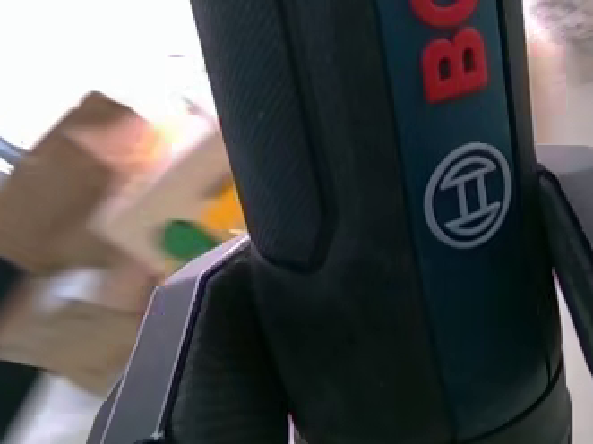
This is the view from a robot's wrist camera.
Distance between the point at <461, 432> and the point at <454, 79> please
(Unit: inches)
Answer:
1.5 inches.
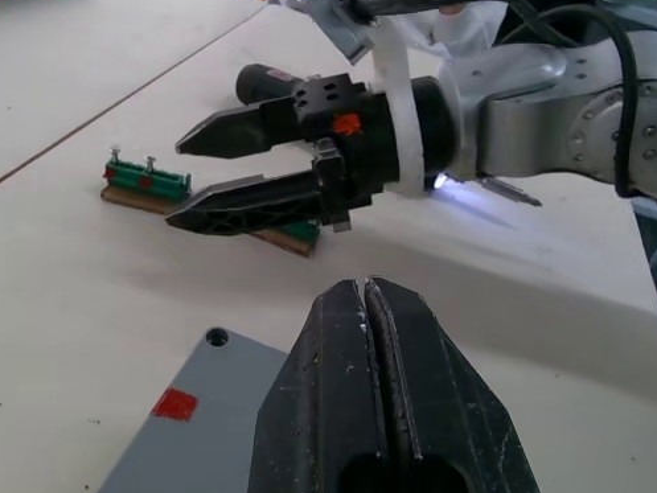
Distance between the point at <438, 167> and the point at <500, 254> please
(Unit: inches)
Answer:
4.2 inches.
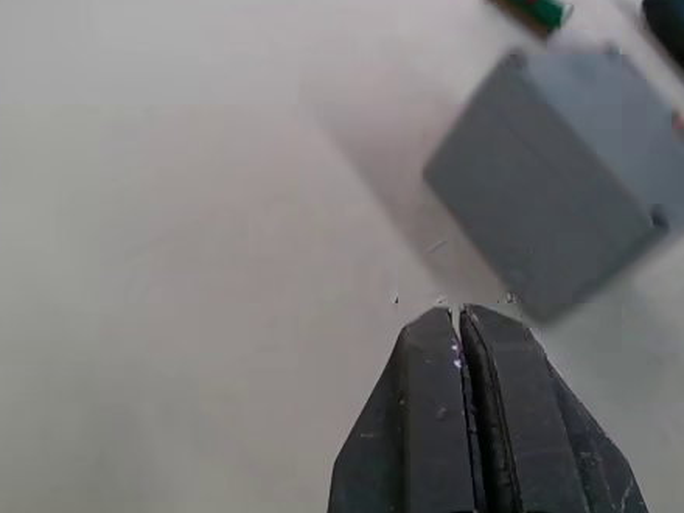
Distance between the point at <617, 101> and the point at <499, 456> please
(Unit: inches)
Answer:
7.0 inches.
